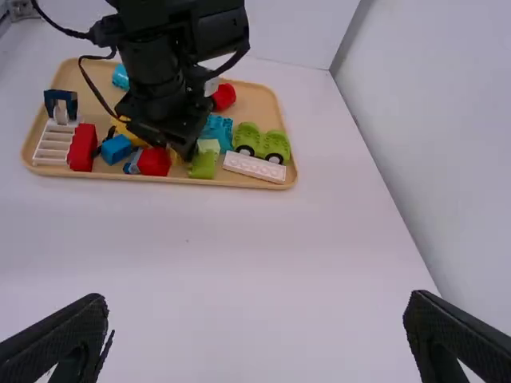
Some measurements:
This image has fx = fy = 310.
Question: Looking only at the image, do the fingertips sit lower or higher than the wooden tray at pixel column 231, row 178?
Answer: Lower.

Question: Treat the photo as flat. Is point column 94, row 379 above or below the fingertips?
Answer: Below.

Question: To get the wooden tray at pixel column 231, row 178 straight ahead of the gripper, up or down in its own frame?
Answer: Down.

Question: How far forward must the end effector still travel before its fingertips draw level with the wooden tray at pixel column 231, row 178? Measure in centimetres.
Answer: 35.9 cm.

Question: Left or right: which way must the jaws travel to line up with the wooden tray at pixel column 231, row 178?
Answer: Left.

